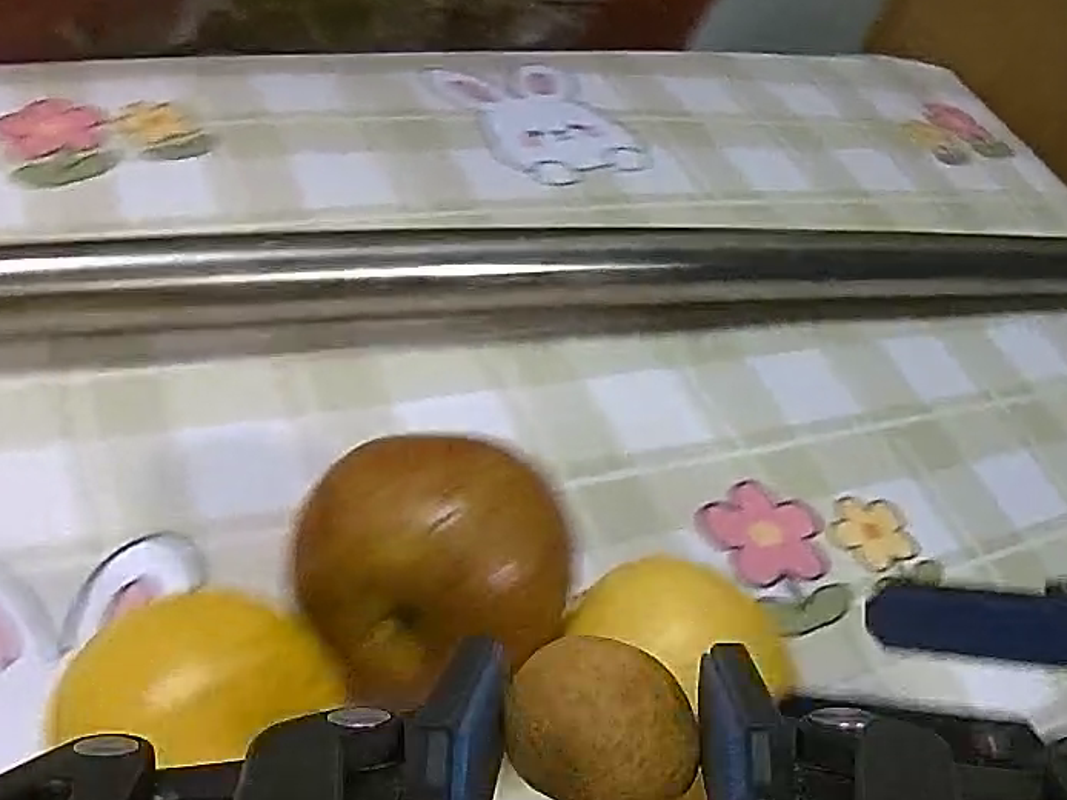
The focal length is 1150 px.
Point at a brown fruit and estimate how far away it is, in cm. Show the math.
Location: (601, 734)
Opposite edges: (556, 798), (654, 659)
Span in pixels = √((654 - 556)² + (798 - 659)²) = 170 px
Physical span ≈ 2.2 cm
Depth = focal length · physical span / span in pixels = 1150 · 2.2 / 170 = 14.9 cm
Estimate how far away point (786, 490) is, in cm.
36.9
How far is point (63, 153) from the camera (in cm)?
37.2
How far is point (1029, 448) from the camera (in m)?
0.427
